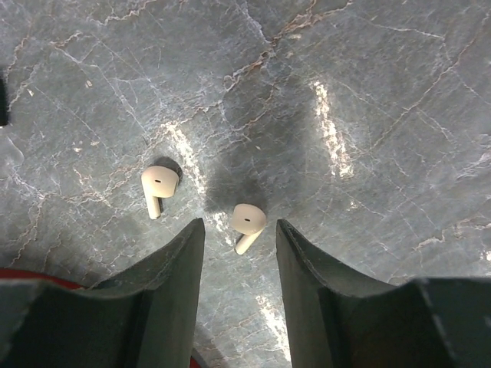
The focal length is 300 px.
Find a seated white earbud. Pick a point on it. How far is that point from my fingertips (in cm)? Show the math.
Where the fingertips would meet: pixel (240, 226), depth ≈ 14.9 cm
Seated white earbud: pixel (248, 220), depth ≈ 15.5 cm
Ahead = object depth − fingertip depth = 15.5 − 14.9 = 0.6 cm
Right of the fingertips ≈ 0.4 cm
Down from the fingertips ≈ -0.2 cm
Distance = √(ahead² + right² + down²) = √(0.6² + 0.4² + (-0.2)²) = 0.7 cm
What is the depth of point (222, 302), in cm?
18.6
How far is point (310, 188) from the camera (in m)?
0.152
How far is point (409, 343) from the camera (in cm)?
3.8
